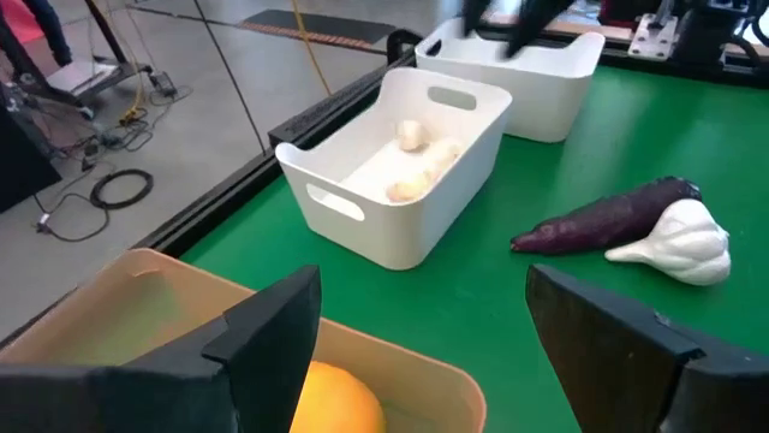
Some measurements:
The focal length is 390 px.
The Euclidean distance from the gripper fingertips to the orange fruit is 0.125m.
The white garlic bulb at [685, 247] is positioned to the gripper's right.
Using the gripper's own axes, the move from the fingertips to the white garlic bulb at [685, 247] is 0.200m right, 0.055m down and 0.154m forward.
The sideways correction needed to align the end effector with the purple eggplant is 0.172m right.
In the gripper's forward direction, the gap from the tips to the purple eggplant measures 0.198m.
